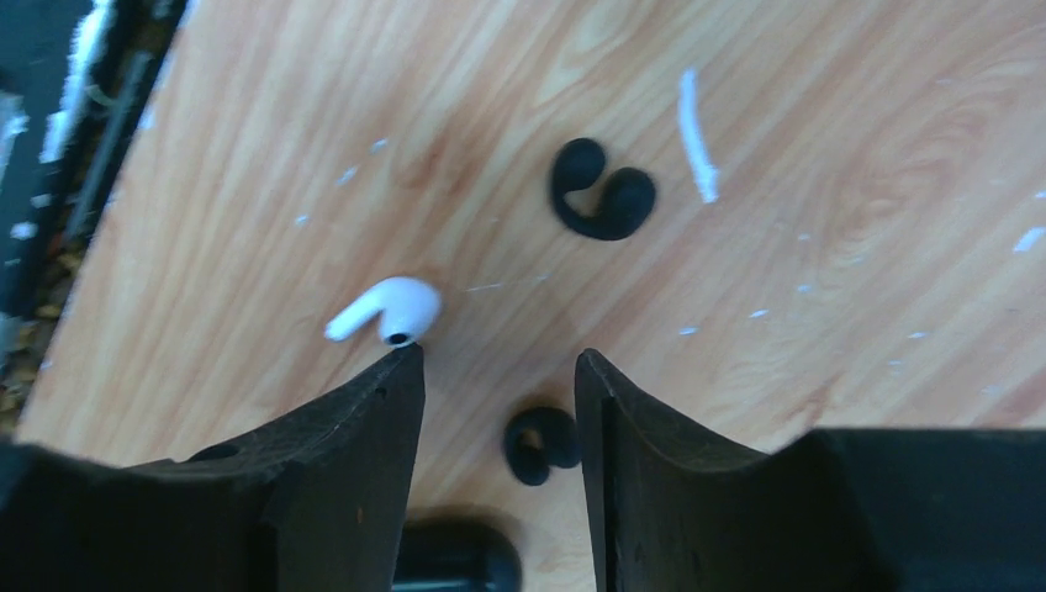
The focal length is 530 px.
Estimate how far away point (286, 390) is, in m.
0.153
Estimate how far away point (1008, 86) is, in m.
0.131
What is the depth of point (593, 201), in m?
0.133
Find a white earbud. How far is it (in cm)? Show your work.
Pixel: (389, 311)
Edges: (347, 306), (438, 316)
Size in pixels = sqrt((438 - 347)^2 + (316 - 306)^2) = 92 px
Real size: about 2.4 cm
Depth = focal length * real size / size in pixels = 530 * 2.4 / 92 = 13.8 cm
